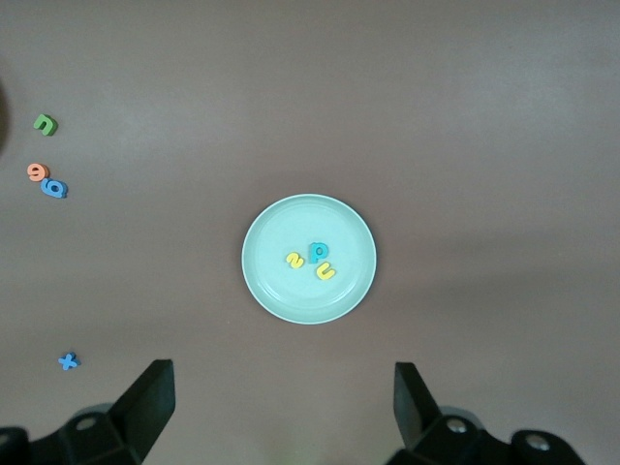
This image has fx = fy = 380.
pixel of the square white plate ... No square white plate visible
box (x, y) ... Can't see any box
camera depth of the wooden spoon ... No wooden spoon visible
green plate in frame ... Yes
